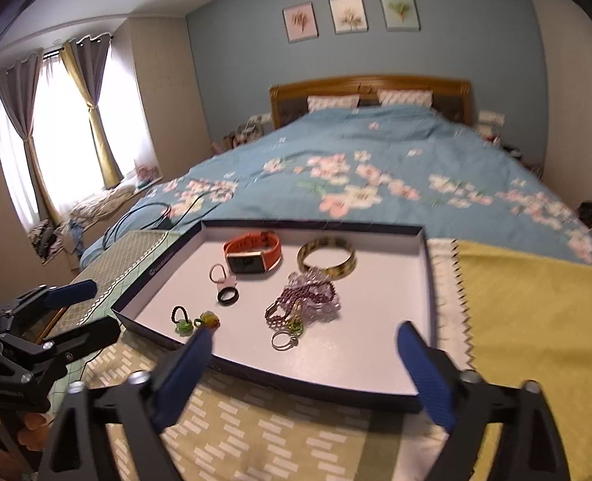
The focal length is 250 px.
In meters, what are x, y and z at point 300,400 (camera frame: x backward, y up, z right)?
(-0.144, -0.108, 0.003)

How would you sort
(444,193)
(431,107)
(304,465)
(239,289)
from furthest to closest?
1. (431,107)
2. (444,193)
3. (239,289)
4. (304,465)

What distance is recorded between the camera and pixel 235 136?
238.8 cm

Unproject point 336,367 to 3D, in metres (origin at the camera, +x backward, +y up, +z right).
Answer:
(-0.161, -0.091, 0.029)

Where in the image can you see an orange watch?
[253,253]

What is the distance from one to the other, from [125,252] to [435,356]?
1.583 ft

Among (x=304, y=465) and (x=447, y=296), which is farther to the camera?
(x=447, y=296)

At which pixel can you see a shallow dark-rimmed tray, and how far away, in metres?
(424, 263), 0.216 metres

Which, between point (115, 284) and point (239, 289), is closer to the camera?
point (239, 289)

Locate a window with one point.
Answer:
(58, 133)

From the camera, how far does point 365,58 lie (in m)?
1.680

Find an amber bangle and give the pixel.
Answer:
(326, 257)

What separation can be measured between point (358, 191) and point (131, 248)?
1.630 ft

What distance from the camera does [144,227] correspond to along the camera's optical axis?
69.2cm

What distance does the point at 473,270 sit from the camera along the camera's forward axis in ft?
0.683

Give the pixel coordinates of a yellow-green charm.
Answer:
(208, 319)

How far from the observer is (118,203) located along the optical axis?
178.1cm

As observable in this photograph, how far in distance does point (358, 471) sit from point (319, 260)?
208mm

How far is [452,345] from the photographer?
15.3 cm

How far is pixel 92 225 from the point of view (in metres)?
1.571

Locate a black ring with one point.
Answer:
(226, 295)

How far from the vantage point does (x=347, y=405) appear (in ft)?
0.436

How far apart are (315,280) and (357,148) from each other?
32.40 inches
